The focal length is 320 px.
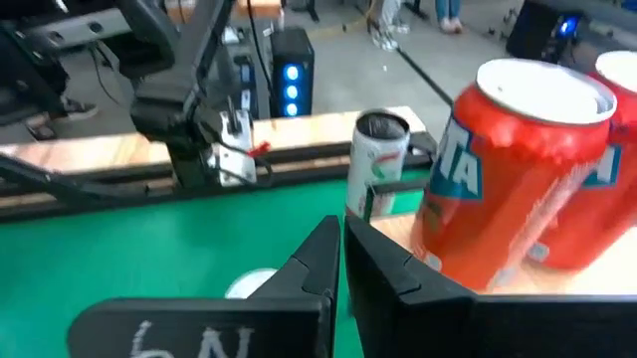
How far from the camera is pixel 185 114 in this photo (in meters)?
0.359

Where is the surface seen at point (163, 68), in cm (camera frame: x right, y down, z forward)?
(-8.4, -5.9, 17.7)

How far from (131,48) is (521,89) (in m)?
0.193

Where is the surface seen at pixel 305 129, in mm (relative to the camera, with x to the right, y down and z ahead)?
(-21, -84, 591)

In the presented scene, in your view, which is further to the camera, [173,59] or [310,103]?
[310,103]

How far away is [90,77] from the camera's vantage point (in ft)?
8.240

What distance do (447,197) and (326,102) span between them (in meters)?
2.257

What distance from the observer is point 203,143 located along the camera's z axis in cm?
40.6

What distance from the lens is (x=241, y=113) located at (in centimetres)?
58.6

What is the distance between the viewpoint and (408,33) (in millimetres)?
3451

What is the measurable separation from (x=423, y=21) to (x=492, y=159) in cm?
423.2

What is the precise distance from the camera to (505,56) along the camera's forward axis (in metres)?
3.007

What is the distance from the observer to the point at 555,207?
0.132 meters

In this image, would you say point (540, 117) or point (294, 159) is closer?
point (540, 117)

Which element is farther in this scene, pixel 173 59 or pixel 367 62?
pixel 367 62

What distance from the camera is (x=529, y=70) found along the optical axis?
148 mm

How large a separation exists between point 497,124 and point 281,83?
184.4 cm

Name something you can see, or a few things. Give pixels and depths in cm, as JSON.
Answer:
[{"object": "red Fanta can", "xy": [518, 179], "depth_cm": 12.5}]
